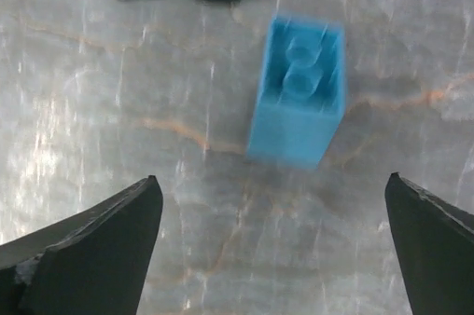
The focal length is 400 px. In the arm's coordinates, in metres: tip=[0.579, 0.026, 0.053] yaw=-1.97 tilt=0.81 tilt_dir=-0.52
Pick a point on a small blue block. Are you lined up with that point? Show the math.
Small blue block: pixel (302, 92)
Where the gripper would land if lowered vertically: (263, 169)
Offset right in the image ~ 0.012 m
Offset up in the image ~ 0.034 m
Image right, in the arm's axes = (cos(yaw), sin(yaw)) = (cos(-1.97), sin(-1.97)) = (-0.389, -0.921)
Image up, in the arm's axes = (-sin(yaw), cos(yaw)) = (0.921, -0.389)
Move = offset right * image right + offset up * image up = 0.012 * (-0.389, -0.921) + 0.034 * (0.921, -0.389) = (0.027, -0.024) m
Target = tip + move = (0.579, 0.026) + (0.027, -0.024) = (0.606, 0.002) m
Length of the move = sqrt(0.027**2 + (-0.024)**2) = 0.036 m
Lined up (within 0.02 m)? 0.036 >= 0.02, so no
